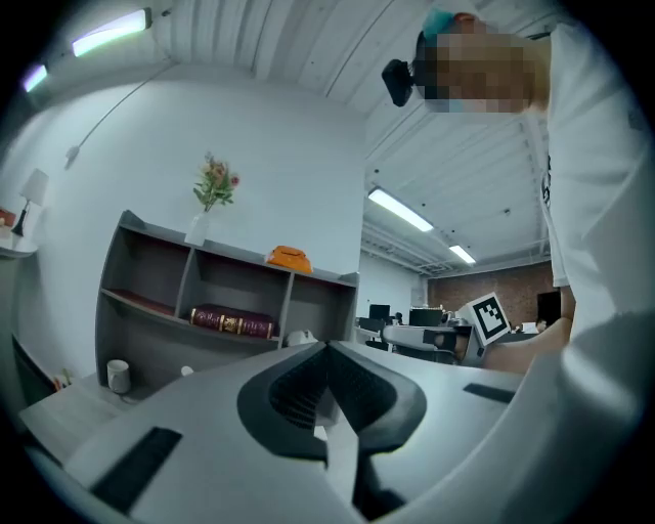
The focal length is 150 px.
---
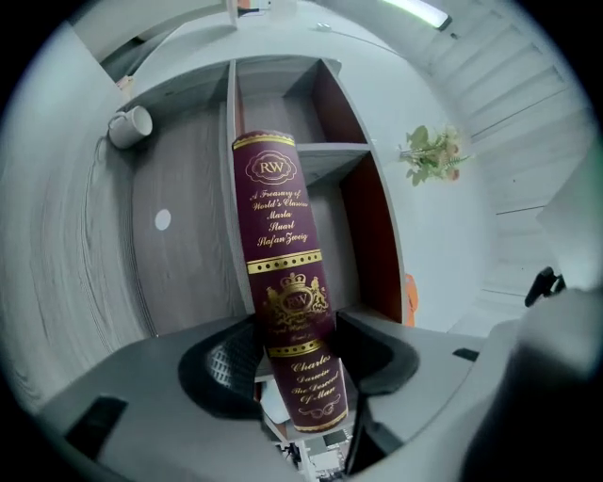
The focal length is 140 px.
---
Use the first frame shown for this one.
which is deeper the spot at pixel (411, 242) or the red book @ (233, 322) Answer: The spot at pixel (411, 242).
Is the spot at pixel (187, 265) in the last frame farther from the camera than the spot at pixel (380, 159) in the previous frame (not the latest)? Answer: No.
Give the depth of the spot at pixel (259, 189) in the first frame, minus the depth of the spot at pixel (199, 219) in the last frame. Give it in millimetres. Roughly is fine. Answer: 378 mm.
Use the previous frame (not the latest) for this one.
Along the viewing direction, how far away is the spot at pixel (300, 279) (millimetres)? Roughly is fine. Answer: Approx. 597 mm.
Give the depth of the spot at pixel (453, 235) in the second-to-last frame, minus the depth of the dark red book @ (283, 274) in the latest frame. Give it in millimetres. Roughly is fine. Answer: 2689 mm.
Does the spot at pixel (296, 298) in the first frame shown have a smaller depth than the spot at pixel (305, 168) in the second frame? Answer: No.
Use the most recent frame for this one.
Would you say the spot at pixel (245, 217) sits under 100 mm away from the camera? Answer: Yes.
